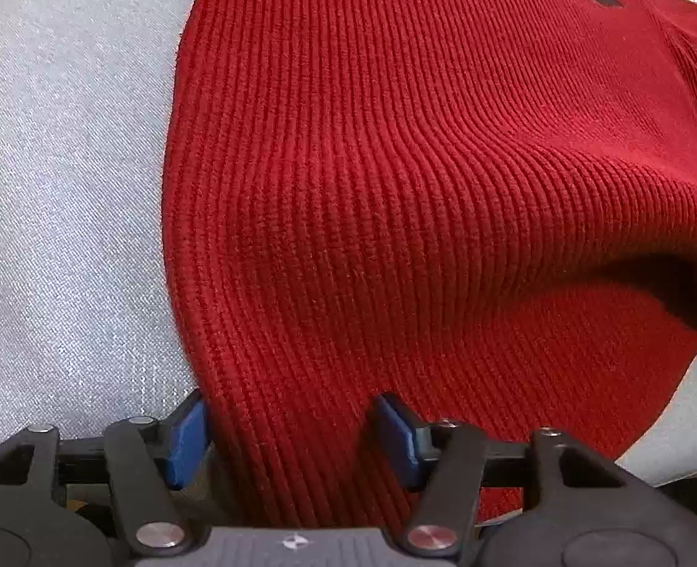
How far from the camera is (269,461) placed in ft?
0.423

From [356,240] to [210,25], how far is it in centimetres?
11.6

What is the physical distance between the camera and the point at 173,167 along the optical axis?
0.496 ft

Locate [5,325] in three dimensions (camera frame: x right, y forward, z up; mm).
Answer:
(-116, 124, -14)

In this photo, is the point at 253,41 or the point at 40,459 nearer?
the point at 40,459

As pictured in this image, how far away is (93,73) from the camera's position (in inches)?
6.29

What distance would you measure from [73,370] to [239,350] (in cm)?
5.7

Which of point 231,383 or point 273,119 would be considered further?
point 273,119

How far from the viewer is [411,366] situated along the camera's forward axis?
5.96 inches

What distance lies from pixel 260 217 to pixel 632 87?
297 millimetres

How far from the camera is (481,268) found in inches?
5.86

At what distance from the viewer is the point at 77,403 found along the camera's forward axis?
126mm

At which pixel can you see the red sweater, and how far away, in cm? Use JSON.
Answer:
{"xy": [410, 173], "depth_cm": 14.8}

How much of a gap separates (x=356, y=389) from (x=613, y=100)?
250 millimetres

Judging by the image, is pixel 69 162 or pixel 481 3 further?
pixel 481 3

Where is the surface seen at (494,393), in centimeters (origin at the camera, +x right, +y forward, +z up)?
(5.4, 15.9, -3.9)

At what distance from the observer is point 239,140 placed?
0.507 feet

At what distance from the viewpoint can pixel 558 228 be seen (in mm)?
150
